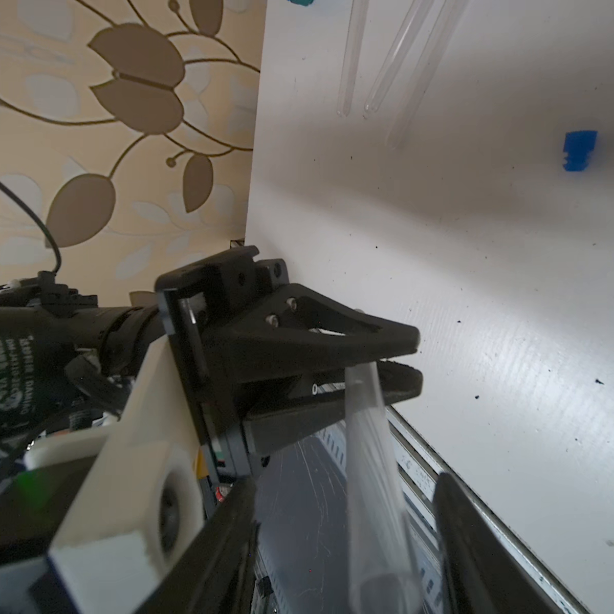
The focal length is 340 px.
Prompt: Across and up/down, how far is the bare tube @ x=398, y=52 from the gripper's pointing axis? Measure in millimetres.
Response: 55 to the right, 138 up

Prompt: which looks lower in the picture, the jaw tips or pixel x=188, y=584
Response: pixel x=188, y=584

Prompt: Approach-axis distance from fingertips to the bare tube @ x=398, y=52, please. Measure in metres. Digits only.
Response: 0.323

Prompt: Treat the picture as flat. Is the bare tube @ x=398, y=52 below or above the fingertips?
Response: above

